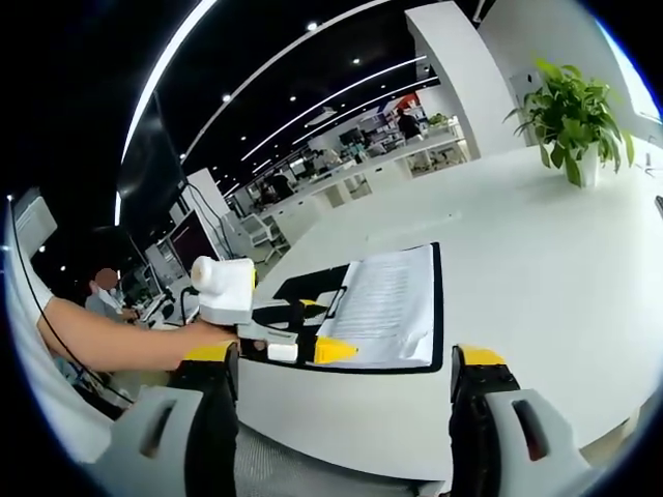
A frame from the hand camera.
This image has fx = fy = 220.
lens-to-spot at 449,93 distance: 204 cm
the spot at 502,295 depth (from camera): 26 cm
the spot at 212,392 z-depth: 8 cm
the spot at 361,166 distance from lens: 297 cm
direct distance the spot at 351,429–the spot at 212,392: 21 cm
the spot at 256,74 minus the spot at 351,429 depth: 182 cm
